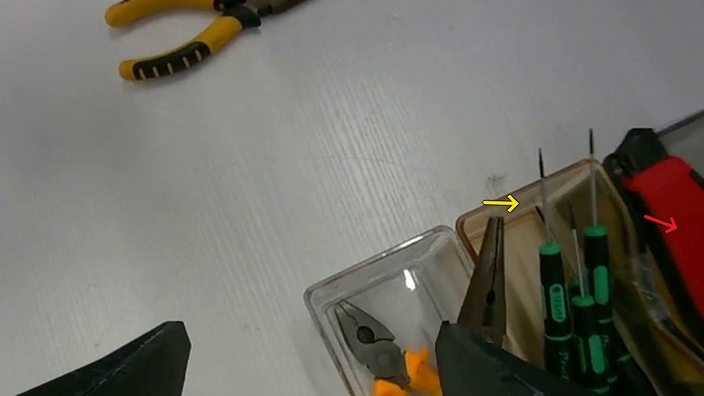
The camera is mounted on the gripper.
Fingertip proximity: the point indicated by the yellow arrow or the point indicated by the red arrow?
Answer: point indicated by the yellow arrow
